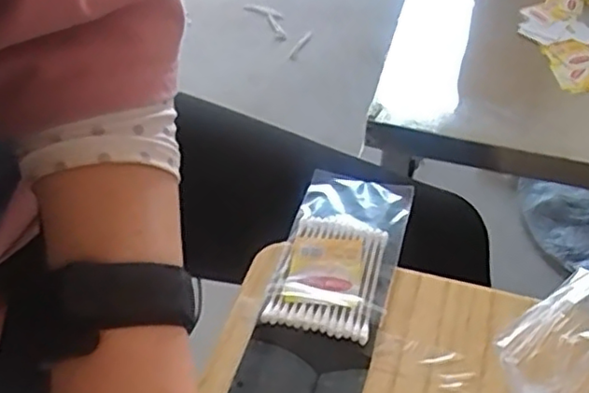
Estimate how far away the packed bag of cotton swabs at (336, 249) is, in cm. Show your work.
Endpoints: (360, 179), (313, 332)
Physical size ≈ 9.4 cm
Size in pixels = √((360 − 313)² + (332 − 179)²) = 160 px
Focal length ≈ 620 px
Depth = focal length × physical size ÷ size in pixels = 620 × 9.4 ÷ 160 = 36.4 cm
